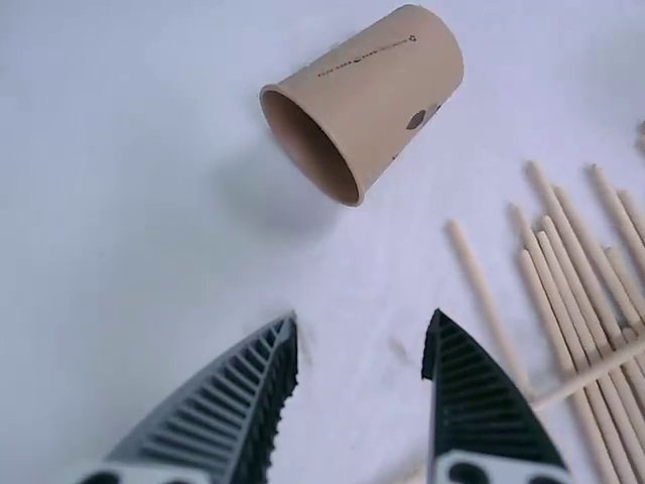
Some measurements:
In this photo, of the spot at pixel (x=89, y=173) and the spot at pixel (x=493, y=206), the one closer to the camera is the spot at pixel (x=493, y=206).
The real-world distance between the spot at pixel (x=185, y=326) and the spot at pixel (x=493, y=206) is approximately eighteen centimetres.
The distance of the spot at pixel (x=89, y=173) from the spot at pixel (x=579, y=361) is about thirty centimetres.
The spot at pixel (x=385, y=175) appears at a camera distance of twenty-six centimetres.
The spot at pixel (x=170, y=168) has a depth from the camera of twenty-eight centimetres.
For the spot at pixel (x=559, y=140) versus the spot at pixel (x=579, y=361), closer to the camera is the spot at pixel (x=579, y=361).
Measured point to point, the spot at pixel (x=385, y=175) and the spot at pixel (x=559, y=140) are nine centimetres apart.
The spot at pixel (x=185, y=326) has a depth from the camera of twenty-five centimetres.
